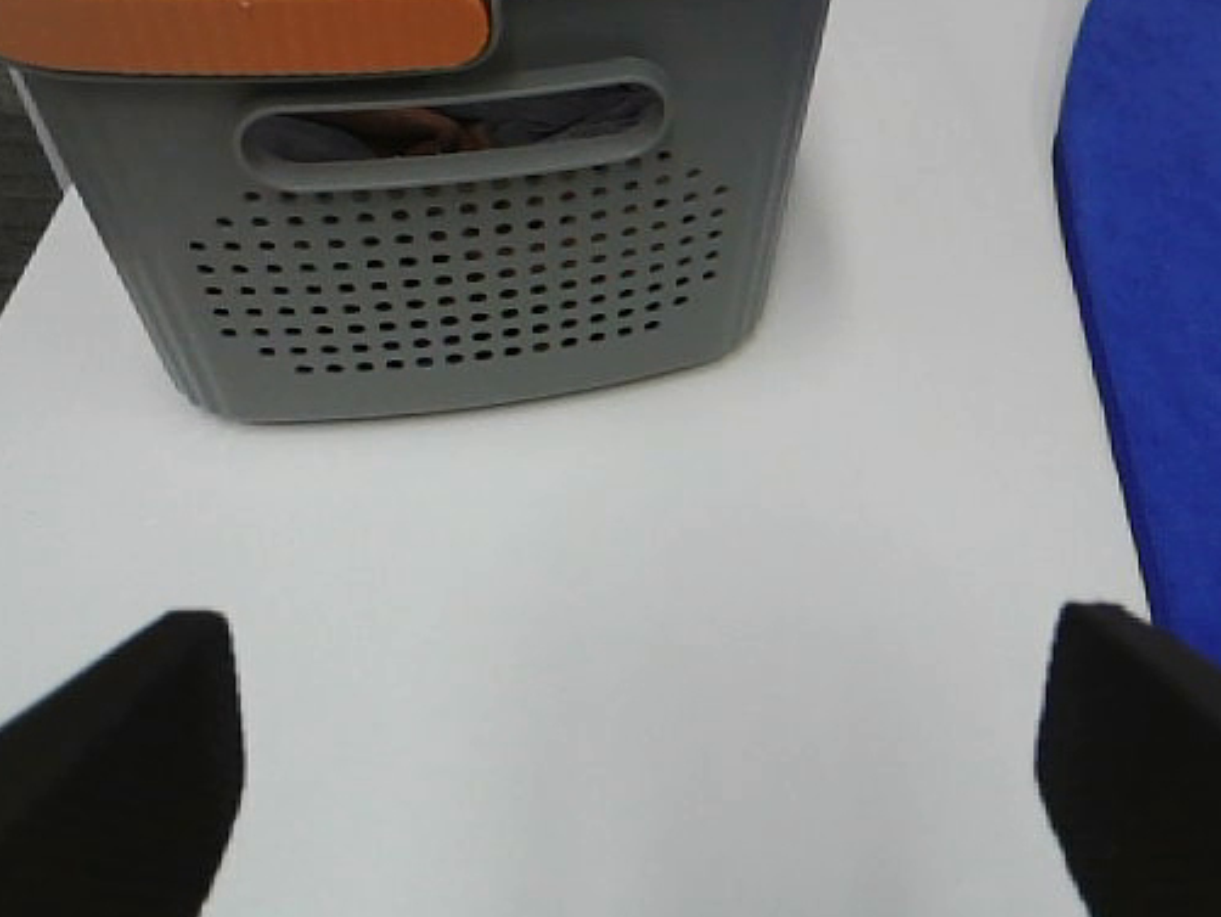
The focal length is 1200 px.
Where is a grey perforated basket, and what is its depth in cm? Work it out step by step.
Pixel: (383, 285)
Opposite edges: (137, 307), (819, 39)
Span in pixels = sqrt((819 - 137)^2 + (307 - 39)^2) = 733 px
Actual span ≈ 23.5 cm
Distance = focal length * actual span / span in pixels = 1200 * 23.5 / 733 = 38.5 cm
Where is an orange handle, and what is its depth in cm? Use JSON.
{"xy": [57, 18], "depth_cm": 29.2}
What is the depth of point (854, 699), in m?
0.383
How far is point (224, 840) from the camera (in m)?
0.117
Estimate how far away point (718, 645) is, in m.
0.394
